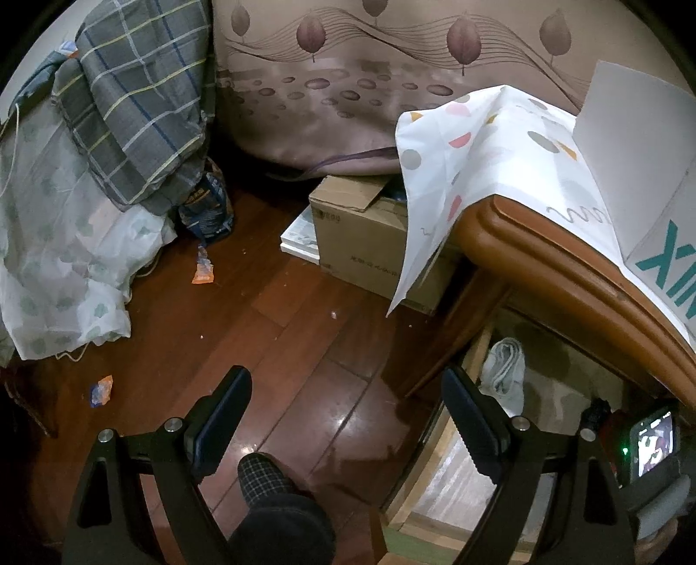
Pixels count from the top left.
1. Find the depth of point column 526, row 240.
4.0 inches
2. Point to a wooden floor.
column 218, row 312
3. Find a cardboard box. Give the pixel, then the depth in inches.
column 370, row 234, 19.1 inches
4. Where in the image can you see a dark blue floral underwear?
no dark blue floral underwear in this image
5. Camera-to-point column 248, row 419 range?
19.6 inches
